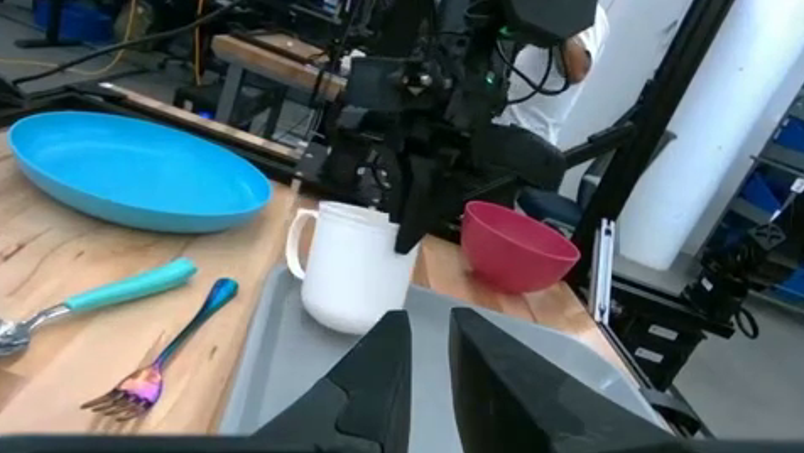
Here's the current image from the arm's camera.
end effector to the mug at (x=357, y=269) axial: 29.7 cm
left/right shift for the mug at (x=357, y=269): left by 3.4 cm
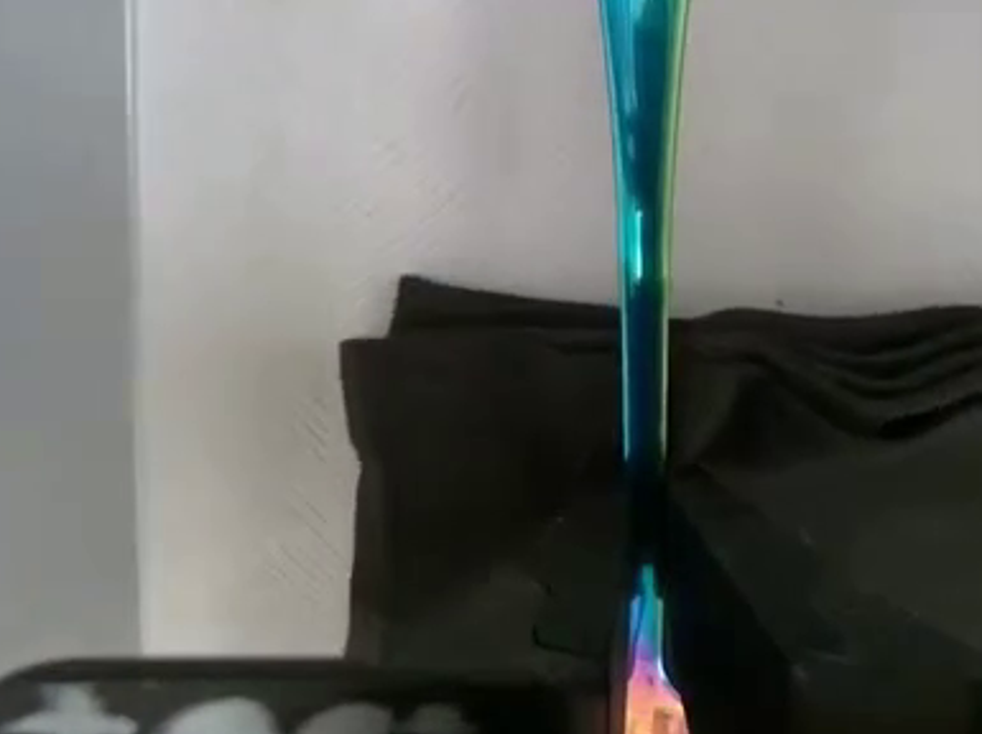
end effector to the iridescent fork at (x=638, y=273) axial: 1.7 cm
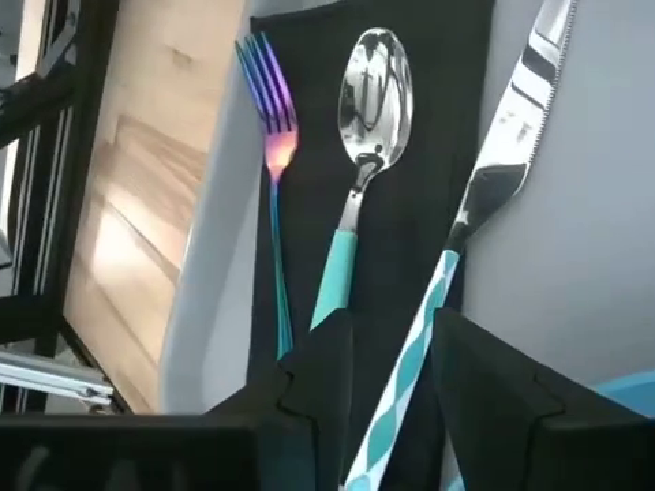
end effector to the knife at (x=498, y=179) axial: 7.7 cm
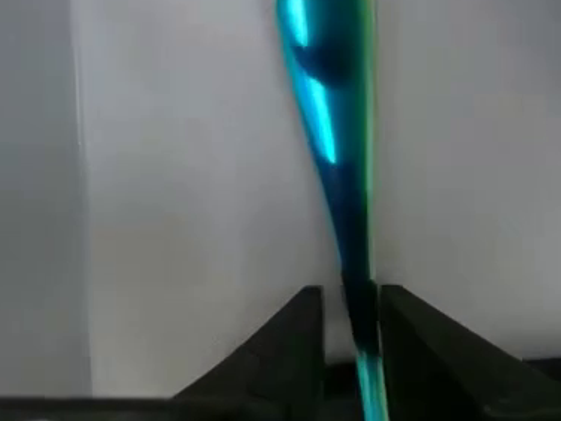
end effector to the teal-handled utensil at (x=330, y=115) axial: 0.7 cm
